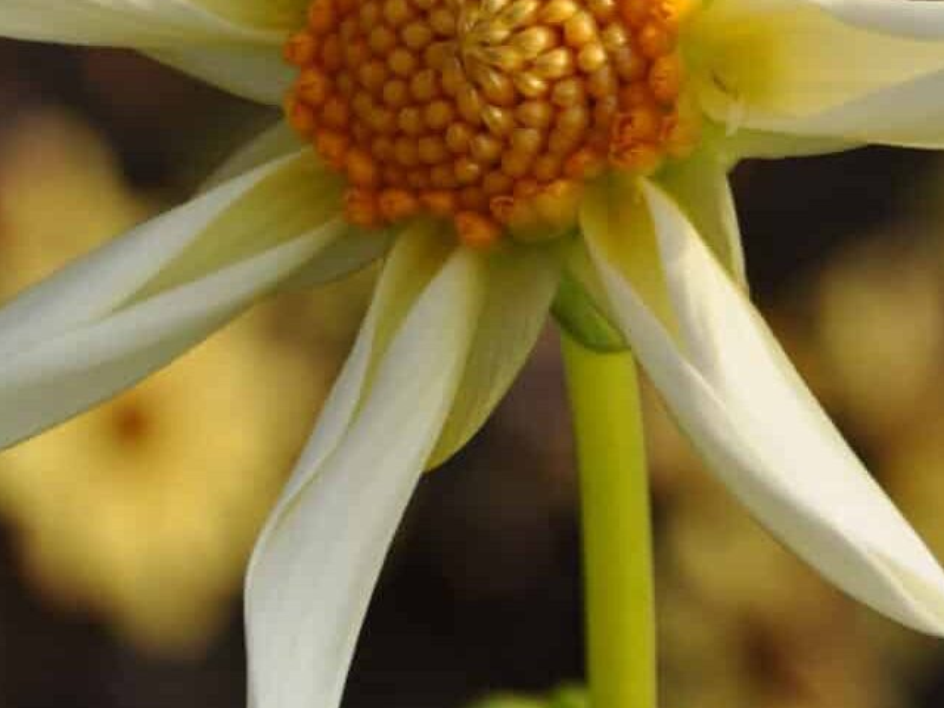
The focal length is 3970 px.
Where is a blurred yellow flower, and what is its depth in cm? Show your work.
Position in the image: (148, 444)
Endpoints: (44, 115), (201, 648)
Apparent size = sqrt((201 - 44)**2 + (648 - 115)**2) = 556 px
Physical size ~ 6.5 cm
Distance = focal length * physical size / apparent size = 3970 * 6.5 / 556 = 46.4 cm
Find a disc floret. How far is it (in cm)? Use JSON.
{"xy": [484, 44], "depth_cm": 21.2}
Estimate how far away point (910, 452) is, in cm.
48.8
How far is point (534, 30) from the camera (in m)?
0.21
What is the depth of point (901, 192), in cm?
53.1
